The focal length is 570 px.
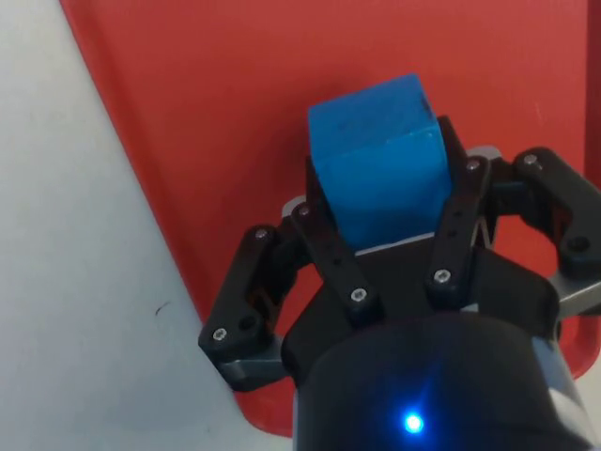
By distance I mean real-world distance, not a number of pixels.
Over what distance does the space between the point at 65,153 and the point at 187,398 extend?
205 millimetres

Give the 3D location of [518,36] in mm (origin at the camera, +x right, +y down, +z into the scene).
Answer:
(109, -101, 291)

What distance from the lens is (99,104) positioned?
0.306 meters

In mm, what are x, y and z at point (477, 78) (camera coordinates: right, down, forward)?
(92, -83, 303)

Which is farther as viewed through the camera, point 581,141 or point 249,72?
point 581,141

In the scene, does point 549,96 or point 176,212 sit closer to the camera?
point 549,96

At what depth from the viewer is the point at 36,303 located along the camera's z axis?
377mm

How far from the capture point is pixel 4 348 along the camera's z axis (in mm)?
398

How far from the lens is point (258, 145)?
318 mm

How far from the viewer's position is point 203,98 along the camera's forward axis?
0.993ft

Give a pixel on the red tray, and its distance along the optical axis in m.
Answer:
(234, 104), 0.305 m

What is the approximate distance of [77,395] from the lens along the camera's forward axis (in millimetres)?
425

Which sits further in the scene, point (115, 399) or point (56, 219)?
point (115, 399)

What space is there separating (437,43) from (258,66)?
0.092m

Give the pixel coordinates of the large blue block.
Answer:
(377, 157)

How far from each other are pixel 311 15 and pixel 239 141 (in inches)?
3.00

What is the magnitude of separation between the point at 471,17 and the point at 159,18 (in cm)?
15.4

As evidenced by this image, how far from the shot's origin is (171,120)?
308 millimetres

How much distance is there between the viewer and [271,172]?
32.8 cm
